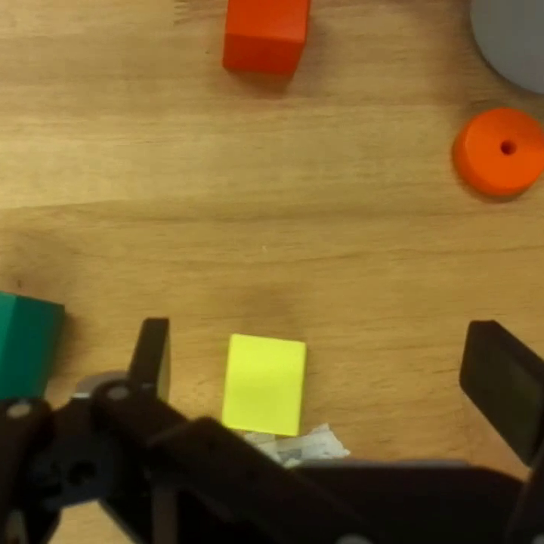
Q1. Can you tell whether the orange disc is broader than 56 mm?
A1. Nope.

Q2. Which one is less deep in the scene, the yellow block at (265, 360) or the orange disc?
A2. The yellow block.

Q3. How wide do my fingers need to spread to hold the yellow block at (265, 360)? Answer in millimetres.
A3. 28 mm.

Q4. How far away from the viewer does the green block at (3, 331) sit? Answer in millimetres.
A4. 192 mm.

